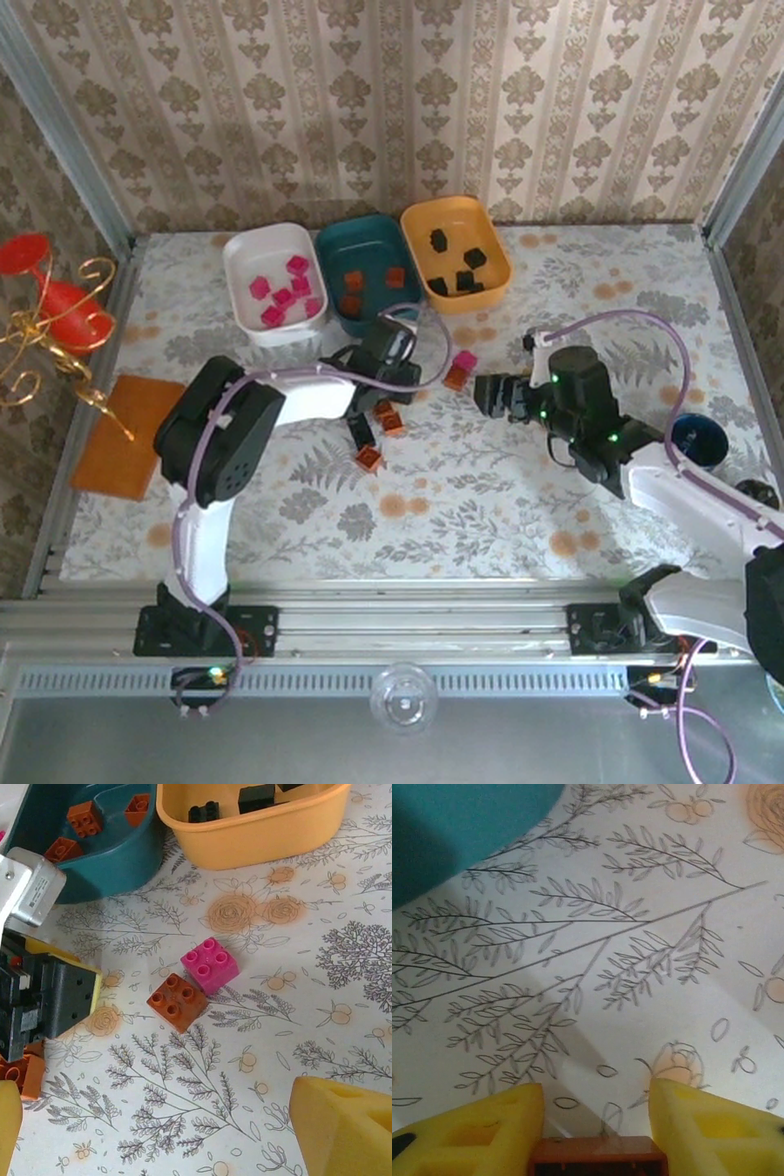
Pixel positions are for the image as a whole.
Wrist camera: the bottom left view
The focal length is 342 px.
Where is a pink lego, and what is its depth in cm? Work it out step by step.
Pixel: (210, 966)
Edge pixels: (196, 946), (225, 983)
Size in the image = sqrt((225 - 196)^2 + (983 - 946)^2) = 47 px
Actual size ≈ 3.6 cm
Distance = focal length * actual size / size in the image = 342 * 3.6 / 47 = 26.2 cm
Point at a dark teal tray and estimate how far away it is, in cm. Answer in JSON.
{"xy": [124, 866], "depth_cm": 31.1}
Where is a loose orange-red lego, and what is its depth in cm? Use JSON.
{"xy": [177, 1003], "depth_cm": 24.8}
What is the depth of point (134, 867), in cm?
31.7
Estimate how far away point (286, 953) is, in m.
0.26
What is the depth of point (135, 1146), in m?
0.23
